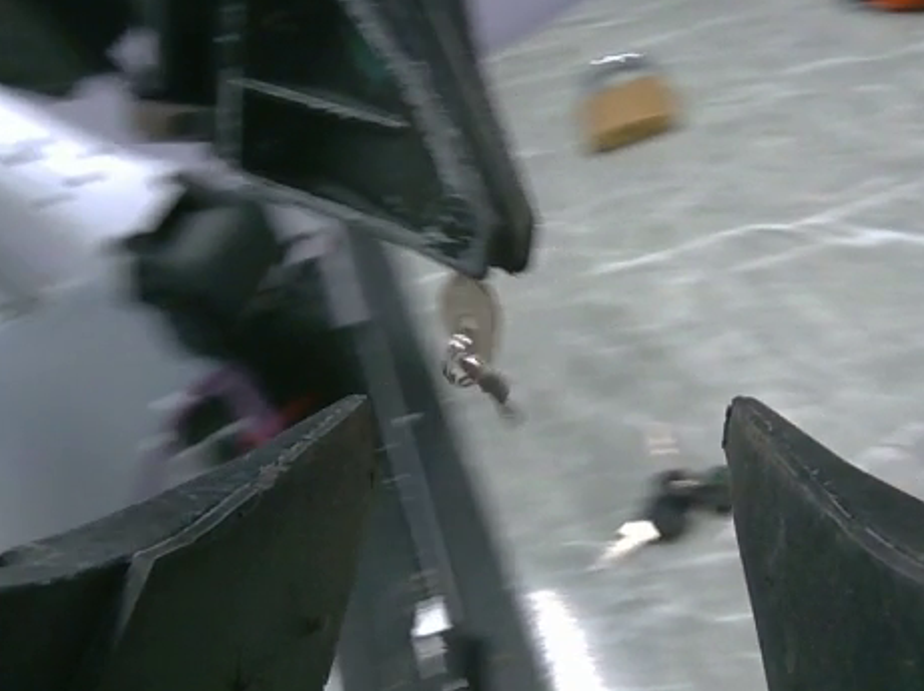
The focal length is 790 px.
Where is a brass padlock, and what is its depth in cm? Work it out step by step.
Location: (632, 105)
Edges: (583, 112), (666, 84)
Span in the image = √((666 - 583)² + (112 - 84)²) = 88 px
True span ≈ 6.4 cm
Depth = focal length · true span / span in the image = 790 · 6.4 / 88 = 57.5 cm
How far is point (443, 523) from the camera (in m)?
0.430
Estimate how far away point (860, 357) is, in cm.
40.4
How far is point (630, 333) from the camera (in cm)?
46.4
